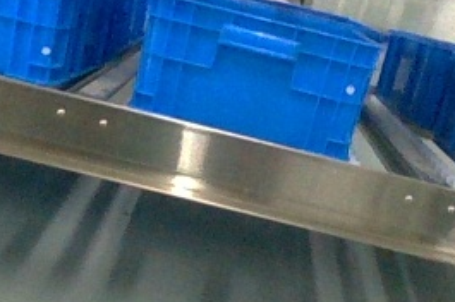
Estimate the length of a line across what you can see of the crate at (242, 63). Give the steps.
Actual size ~ 29.1 cm
Edges: (146, 39), (364, 94)
Apparent size = sqrt((364 - 146)**2 + (94 - 39)**2) = 225 px
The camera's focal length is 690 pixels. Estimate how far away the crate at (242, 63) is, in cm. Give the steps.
Depth = focal length * actual size / apparent size = 690 * 29.1 / 225 = 89.2 cm
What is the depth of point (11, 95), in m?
0.869
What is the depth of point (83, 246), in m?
1.252
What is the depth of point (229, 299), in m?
1.195
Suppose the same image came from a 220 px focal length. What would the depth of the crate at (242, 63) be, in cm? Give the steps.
Depth = focal length * actual size / apparent size = 220 * 29.1 / 225 = 28.5 cm
